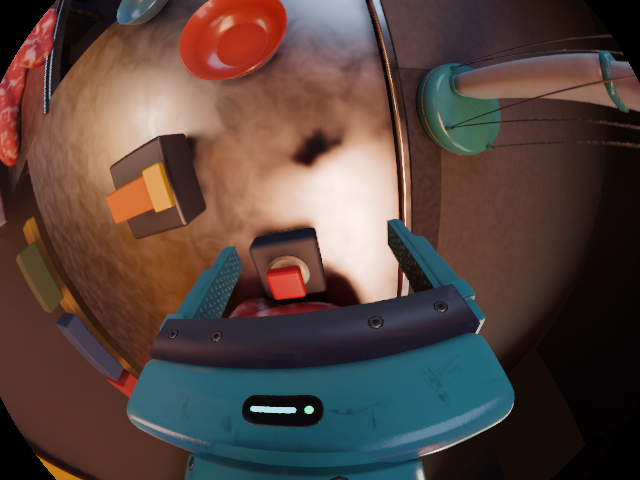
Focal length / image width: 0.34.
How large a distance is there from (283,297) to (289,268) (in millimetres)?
51

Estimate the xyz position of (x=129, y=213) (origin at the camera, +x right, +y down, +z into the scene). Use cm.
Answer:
(-25.6, -3.6, 20.7)

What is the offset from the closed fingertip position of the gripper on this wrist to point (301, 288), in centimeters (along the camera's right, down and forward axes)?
(-2.0, 6.8, 15.9)

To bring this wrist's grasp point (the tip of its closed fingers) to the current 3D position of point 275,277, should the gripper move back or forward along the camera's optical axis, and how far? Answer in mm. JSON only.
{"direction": "forward", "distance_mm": 148}

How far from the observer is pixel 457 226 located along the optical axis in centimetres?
132.3

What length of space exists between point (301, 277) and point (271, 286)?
0.048 meters

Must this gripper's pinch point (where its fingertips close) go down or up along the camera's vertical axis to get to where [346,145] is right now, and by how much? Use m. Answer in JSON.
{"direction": "up", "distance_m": 0.143}

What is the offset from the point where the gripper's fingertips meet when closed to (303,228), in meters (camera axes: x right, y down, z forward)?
(-0.020, -0.022, 0.197)

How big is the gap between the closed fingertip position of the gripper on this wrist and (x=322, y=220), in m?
0.201

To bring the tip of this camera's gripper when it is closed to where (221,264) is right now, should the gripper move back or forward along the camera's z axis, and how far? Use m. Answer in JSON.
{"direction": "back", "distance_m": 0.023}

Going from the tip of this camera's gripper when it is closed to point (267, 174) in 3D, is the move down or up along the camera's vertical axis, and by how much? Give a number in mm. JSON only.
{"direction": "up", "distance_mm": 104}

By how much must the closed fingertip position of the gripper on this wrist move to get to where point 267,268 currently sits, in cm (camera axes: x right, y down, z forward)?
(-7.8, 4.2, 18.5)

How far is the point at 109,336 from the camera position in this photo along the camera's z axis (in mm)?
1127

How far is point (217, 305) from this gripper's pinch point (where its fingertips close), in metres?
0.075

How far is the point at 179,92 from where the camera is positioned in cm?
23.6

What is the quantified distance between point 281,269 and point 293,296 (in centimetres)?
4.8

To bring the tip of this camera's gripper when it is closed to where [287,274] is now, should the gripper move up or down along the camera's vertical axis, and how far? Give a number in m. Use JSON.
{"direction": "down", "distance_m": 0.045}

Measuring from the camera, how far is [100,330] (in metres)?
1.046

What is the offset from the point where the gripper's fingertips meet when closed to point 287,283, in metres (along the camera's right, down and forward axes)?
(-0.040, 0.060, 0.153)

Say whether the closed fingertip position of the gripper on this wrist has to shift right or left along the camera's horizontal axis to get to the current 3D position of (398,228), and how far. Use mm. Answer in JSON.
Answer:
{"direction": "right", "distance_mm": 57}
